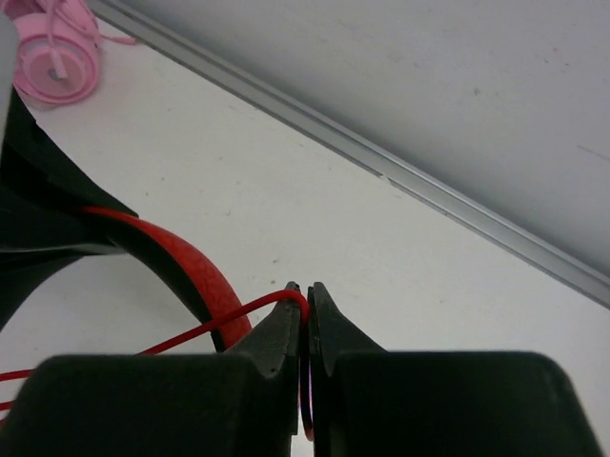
the surface at 137,311 distance from lens (cm) = 43.4
depth excess of the surface at 30,132 over the surface at 71,419 (cm) = 10.5
the surface at 486,39 camera depth (cm) = 37.6
depth at the surface at 488,22 (cm) = 36.3
the surface at 163,23 distance to camera (cm) = 60.2
